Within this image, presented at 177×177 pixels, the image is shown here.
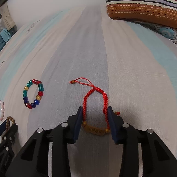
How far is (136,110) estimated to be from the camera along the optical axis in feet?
0.37

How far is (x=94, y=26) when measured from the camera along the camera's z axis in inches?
11.81

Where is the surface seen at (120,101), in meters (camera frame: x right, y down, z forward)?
(0.050, 0.021, 0.124)

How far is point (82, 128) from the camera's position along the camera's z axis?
111mm

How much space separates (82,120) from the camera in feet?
0.36

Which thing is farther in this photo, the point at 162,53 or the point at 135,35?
the point at 135,35

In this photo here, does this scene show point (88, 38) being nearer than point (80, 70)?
No

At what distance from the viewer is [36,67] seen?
195 millimetres

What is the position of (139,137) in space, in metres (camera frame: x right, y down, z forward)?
(0.046, 0.046, 0.057)

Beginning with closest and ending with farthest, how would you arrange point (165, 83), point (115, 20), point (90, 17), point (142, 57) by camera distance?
point (165, 83), point (142, 57), point (115, 20), point (90, 17)

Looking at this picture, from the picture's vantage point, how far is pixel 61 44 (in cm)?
24.1

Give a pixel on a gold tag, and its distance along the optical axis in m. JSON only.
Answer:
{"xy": [94, 130], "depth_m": 0.105}

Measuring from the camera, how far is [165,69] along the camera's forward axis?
14.4cm

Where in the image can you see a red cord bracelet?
(85, 101)

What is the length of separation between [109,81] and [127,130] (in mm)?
97

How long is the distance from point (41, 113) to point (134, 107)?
0.16 m

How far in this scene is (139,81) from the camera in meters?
0.14

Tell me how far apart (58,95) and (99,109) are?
76mm

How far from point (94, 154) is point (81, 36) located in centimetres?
31.8
